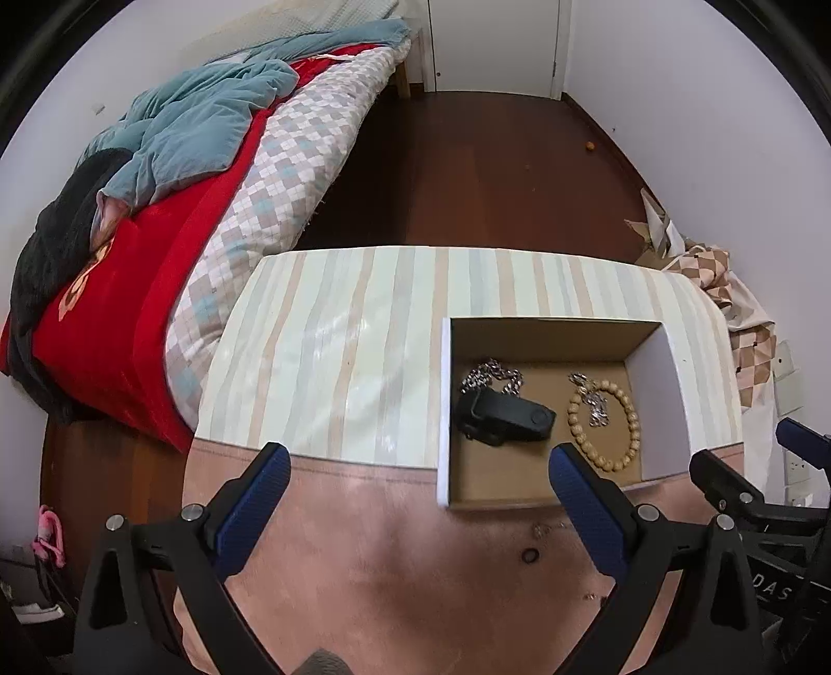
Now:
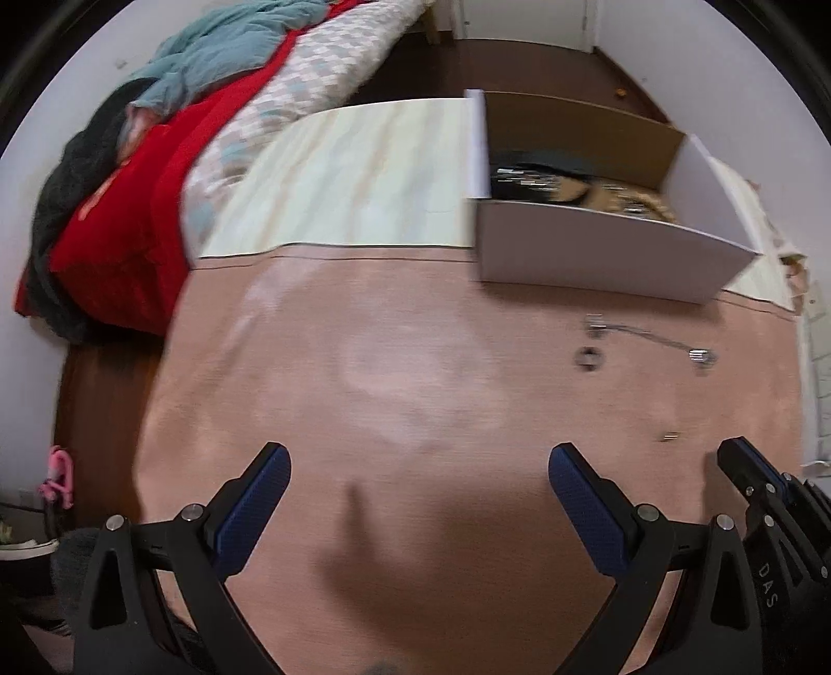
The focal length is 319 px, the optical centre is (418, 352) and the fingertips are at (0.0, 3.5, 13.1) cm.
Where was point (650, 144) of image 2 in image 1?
[616, 336]
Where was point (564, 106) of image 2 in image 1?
[527, 324]
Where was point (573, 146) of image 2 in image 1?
[540, 347]
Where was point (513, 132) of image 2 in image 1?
[478, 341]
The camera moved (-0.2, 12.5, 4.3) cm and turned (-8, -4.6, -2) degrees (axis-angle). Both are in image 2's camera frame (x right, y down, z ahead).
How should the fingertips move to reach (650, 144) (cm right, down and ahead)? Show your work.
Match in image 1: (616, 336)
Lens distortion: too large to triangulate
Depth by eye ≈ 15.5 cm
Right of the camera ≈ 17.8 cm
Down from the camera ≈ -15.9 cm
Offset = (right, down, depth) − fingertips = (17.8, -15.9, 15.5) − (0.0, 3.5, 13.1) = (17.8, -19.4, 2.4) cm
Would the fingertips close on that exact spot? no
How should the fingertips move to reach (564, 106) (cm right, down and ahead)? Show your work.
Match in image 1: (527, 324)
Lens distortion: too large to triangulate
Depth by eye ≈ 15.3 cm
Right of the camera ≈ 10.1 cm
Down from the camera ≈ -16.9 cm
Offset = (right, down, depth) − fingertips = (10.1, -16.9, 15.3) − (0.0, 3.5, 13.1) = (10.1, -20.4, 2.2) cm
Would the fingertips close on that exact spot? no
